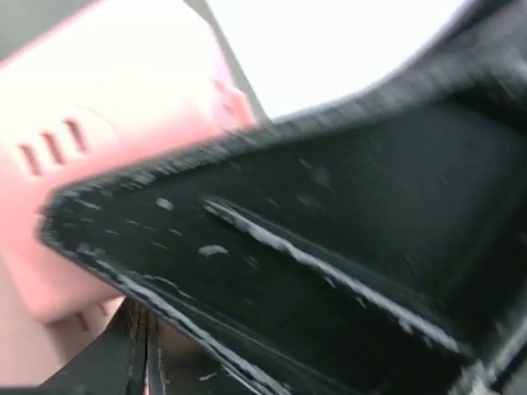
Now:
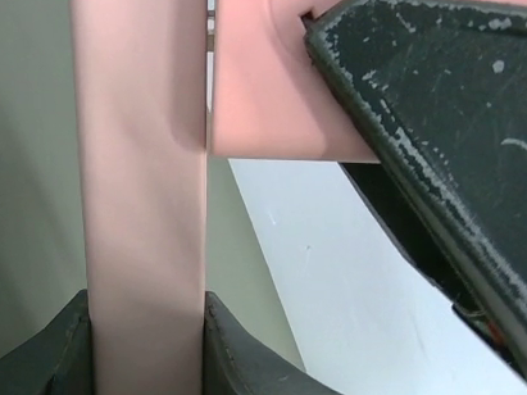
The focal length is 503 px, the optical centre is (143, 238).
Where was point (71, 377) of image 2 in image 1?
on the gripper
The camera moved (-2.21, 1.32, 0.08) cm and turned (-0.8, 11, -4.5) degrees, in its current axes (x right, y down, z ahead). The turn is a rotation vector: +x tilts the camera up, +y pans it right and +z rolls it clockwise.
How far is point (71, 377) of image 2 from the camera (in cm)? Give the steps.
In image 1: it moves with the camera, so can't triangulate
Estimated depth: about 9.8 cm
